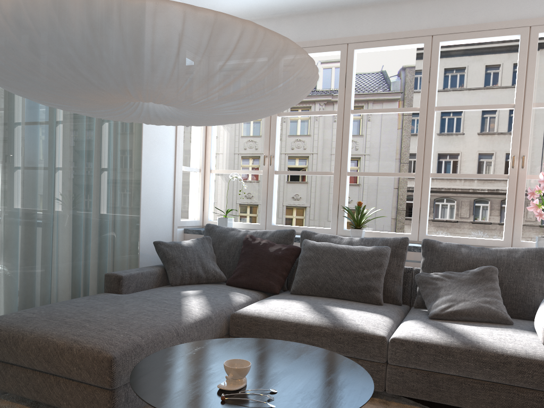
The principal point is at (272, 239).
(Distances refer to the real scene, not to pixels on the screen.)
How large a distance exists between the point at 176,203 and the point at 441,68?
5805 cm

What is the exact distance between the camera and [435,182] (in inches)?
2205

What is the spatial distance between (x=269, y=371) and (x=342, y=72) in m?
3.09

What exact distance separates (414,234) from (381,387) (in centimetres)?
170

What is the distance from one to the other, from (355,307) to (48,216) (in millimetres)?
2046

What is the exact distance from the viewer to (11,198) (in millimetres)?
2754

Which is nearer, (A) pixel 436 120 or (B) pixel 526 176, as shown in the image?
(B) pixel 526 176

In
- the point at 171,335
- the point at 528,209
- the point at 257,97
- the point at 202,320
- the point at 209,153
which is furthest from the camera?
the point at 209,153

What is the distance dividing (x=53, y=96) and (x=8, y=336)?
1.16 meters

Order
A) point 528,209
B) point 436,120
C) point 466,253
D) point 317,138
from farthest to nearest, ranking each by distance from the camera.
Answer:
point 317,138 → point 436,120 → point 528,209 → point 466,253

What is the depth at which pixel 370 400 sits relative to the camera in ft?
8.56

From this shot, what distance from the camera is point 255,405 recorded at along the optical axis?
4.60 feet

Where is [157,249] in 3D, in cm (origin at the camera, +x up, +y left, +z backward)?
(-8, 88, -362)

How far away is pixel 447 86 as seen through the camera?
5469 centimetres

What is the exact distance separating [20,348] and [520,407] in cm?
237

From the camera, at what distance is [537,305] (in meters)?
2.89

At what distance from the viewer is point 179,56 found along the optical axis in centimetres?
148

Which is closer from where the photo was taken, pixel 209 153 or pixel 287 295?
pixel 287 295

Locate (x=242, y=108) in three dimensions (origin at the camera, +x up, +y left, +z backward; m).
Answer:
(0.54, 0.12, -1.94)

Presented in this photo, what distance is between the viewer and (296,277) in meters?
3.38

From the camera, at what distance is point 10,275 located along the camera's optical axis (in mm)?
2785

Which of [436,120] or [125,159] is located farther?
[436,120]

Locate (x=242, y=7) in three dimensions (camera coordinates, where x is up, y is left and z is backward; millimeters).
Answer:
(2040, 259, -4129)
